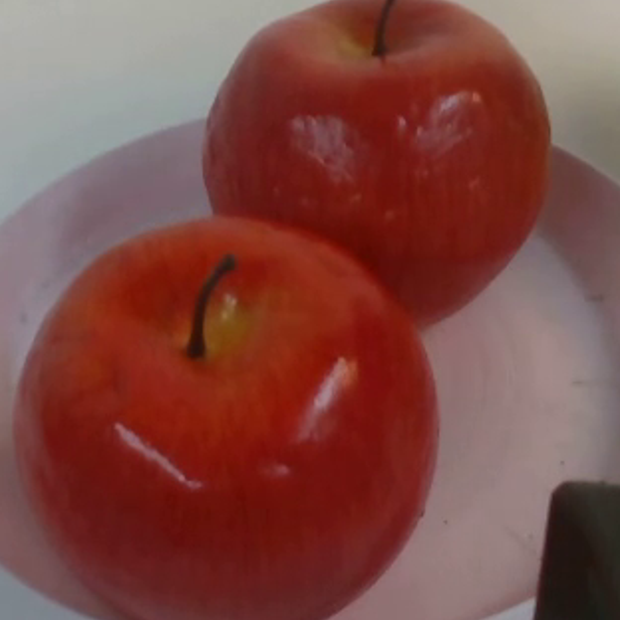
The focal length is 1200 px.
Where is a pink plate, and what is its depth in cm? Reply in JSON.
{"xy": [573, 372], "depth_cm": 28.9}
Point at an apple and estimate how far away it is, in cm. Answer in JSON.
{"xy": [229, 410], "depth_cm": 20.8}
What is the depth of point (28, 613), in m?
0.26
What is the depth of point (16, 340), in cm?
32.1
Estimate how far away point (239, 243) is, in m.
0.23
